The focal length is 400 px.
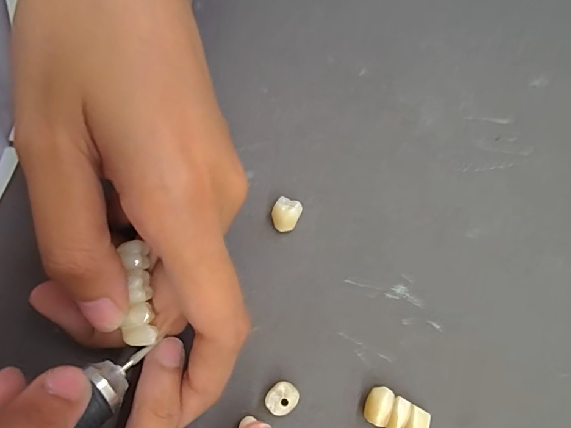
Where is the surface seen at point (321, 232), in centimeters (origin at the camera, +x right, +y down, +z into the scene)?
(1.4, 0.7, 15.2)

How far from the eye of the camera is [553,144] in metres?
0.158

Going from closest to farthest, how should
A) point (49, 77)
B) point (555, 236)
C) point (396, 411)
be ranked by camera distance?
point (49, 77) → point (396, 411) → point (555, 236)

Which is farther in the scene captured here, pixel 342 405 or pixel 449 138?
pixel 449 138

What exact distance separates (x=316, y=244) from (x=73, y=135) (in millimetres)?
88

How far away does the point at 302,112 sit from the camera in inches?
6.63

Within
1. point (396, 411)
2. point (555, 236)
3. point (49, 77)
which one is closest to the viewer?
point (49, 77)

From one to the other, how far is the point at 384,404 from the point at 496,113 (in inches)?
4.86

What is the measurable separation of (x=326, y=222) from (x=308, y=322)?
38mm

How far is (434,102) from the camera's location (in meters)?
0.165

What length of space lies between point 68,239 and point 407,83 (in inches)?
5.55

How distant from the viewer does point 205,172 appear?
107 mm

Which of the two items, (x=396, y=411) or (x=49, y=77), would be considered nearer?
(x=49, y=77)

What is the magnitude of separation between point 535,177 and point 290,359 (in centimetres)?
11.7

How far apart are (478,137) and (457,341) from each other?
82mm

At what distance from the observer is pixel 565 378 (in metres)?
0.130

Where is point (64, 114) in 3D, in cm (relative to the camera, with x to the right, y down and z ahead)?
(-5.6, -2.5, 10.1)

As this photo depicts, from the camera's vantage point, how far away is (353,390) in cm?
13.4

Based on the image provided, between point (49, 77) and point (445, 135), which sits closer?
point (49, 77)

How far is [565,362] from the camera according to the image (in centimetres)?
13.1

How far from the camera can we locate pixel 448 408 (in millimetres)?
131

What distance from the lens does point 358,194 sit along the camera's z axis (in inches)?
6.17

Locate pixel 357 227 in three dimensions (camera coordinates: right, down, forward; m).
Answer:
(0.028, 0.005, 0.152)
